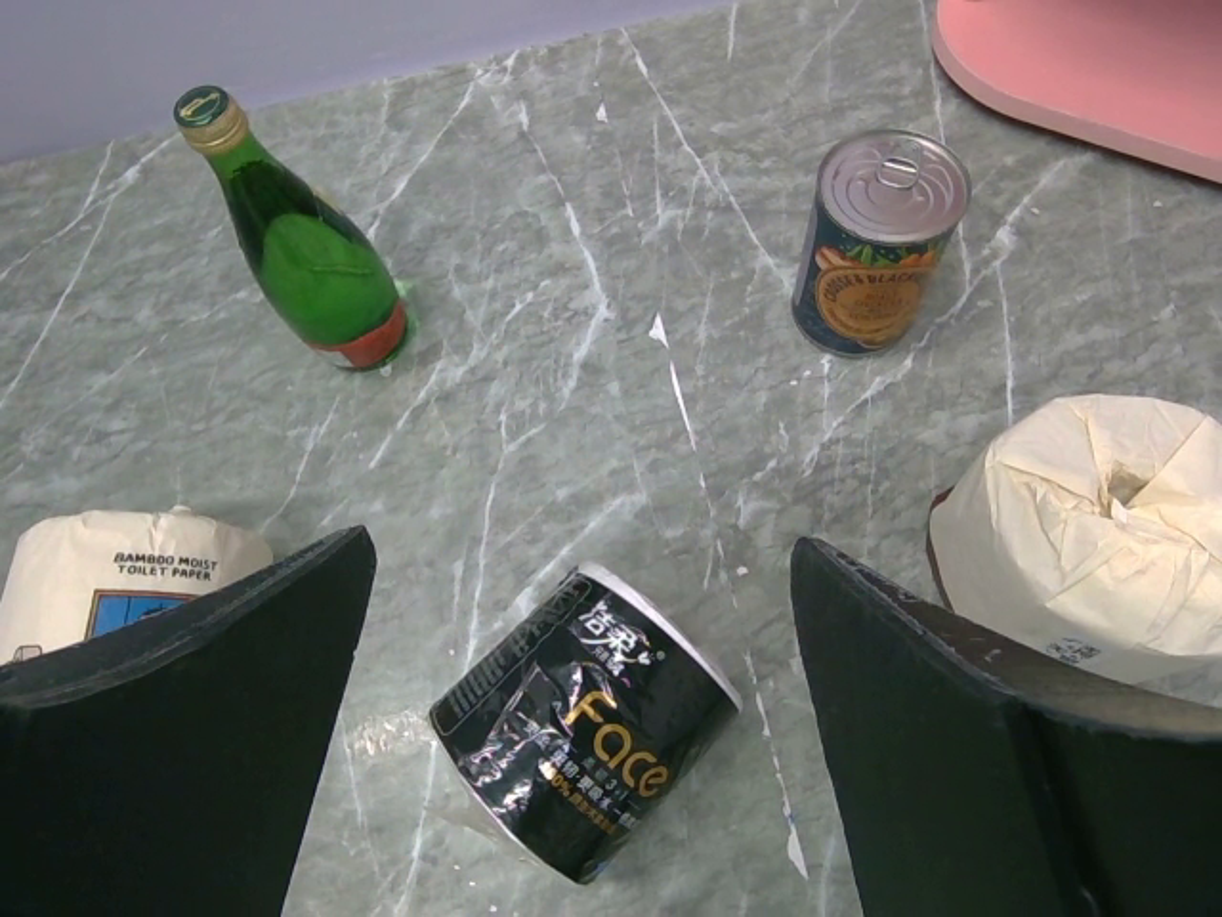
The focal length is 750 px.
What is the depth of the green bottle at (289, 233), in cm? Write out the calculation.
Actual size ≈ 18.3 cm
Edge pixels: (185, 93), (386, 362)
Size in the image = √((386 − 185)² + (362 − 93)²) = 336 px
Depth = focal length × actual size / size in the image = 750 × 18.3 / 336 = 40.8 cm
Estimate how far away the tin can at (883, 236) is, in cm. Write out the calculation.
Actual size ≈ 12.2 cm
Edge pixels: (859, 354), (905, 131)
Size in the image = √((905 − 859)² + (354 − 131)²) = 228 px
Depth = focal length × actual size / size in the image = 750 × 12.2 / 228 = 40.1 cm
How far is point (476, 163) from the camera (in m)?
0.545
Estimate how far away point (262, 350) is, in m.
0.497
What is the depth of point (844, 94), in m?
0.539
